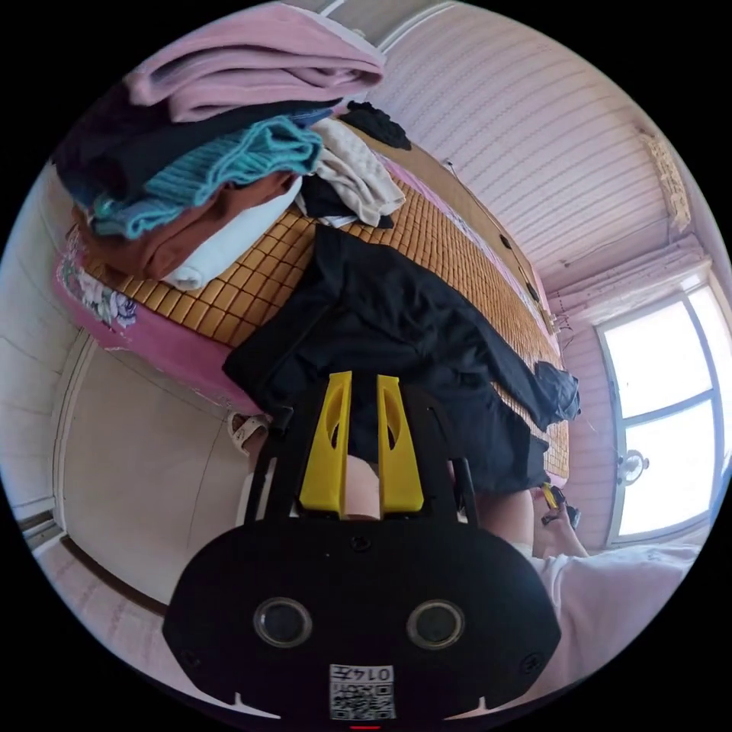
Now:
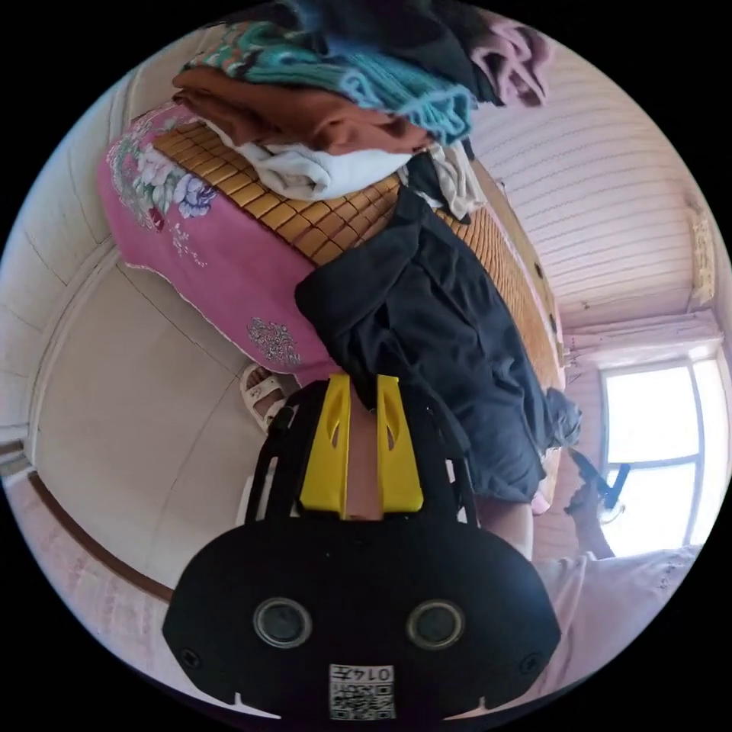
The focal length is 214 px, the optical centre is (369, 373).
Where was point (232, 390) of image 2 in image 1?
[222, 434]
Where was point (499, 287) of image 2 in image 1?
[446, 278]
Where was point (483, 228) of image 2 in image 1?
[419, 222]
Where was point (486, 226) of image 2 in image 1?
[423, 218]
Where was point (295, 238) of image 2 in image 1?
[197, 324]
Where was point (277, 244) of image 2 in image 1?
[188, 334]
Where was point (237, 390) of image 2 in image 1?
[226, 433]
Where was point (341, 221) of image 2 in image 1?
[234, 290]
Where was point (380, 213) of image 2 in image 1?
[283, 262]
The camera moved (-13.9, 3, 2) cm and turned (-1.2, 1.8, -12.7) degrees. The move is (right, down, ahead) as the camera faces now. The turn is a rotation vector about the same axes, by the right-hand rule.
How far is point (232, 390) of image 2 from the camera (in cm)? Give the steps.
In image 1: (222, 434)
Lens distortion: too large to triangulate
Depth ≈ 62.6 cm
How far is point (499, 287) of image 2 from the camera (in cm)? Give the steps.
In image 1: (446, 278)
Lens distortion: too large to triangulate
Depth ≈ 56.9 cm
